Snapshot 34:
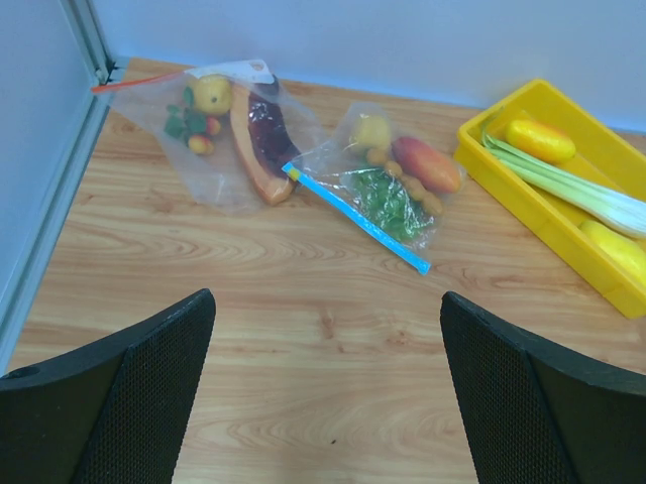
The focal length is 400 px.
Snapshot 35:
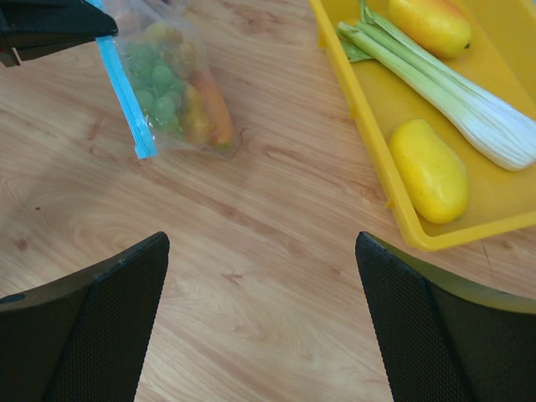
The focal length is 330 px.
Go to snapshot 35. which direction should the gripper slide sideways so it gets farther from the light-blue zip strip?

right

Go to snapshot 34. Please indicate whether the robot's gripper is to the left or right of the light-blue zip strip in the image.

left

